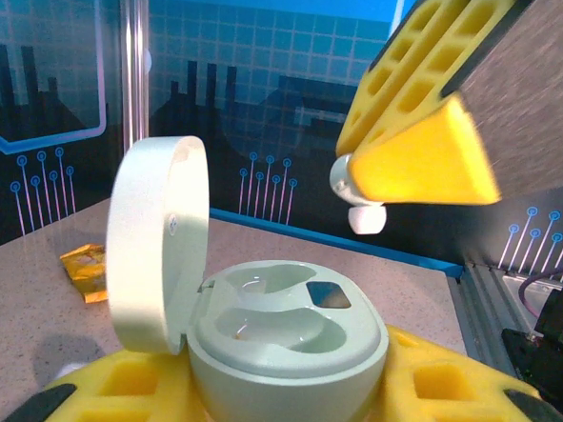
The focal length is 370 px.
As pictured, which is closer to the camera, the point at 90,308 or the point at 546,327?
the point at 546,327

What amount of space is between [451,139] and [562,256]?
753mm

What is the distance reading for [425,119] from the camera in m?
0.089

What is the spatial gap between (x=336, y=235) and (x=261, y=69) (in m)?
0.366

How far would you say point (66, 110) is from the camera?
0.650 meters

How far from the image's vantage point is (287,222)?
2.634 feet

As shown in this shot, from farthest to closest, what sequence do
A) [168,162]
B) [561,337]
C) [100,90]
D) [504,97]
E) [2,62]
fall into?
[100,90] > [2,62] > [561,337] > [504,97] > [168,162]

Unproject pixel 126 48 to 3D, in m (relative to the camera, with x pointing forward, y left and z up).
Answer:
(0.735, 0.310, 0.325)

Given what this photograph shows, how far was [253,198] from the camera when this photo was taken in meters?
0.806

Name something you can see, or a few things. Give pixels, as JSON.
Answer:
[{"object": "mint charging case", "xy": [284, 341]}]

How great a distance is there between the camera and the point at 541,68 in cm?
8.3

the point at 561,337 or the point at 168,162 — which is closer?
the point at 168,162

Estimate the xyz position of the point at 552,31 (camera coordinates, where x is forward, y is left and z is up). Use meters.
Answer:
(0.080, -0.059, 0.039)

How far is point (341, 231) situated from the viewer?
0.773m

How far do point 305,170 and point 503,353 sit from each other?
455 millimetres

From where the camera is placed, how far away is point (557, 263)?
67.3 centimetres

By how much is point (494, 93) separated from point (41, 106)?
0.696m

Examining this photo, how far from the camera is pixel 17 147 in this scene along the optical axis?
0.577m
